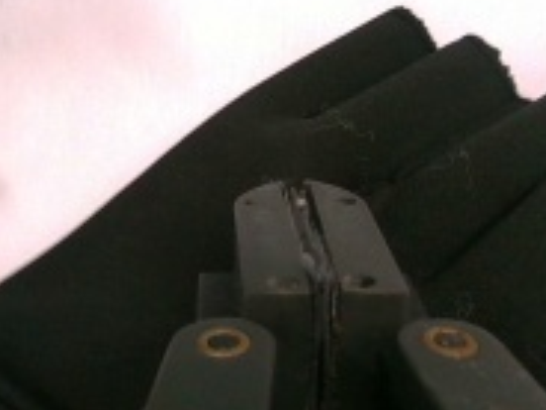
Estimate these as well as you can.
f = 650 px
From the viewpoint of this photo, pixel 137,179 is 0.173 metres away.
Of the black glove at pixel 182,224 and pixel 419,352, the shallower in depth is pixel 419,352.
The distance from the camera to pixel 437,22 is 0.197 metres.
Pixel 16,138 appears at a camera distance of 0.187 metres.
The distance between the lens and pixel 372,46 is 0.183 metres.
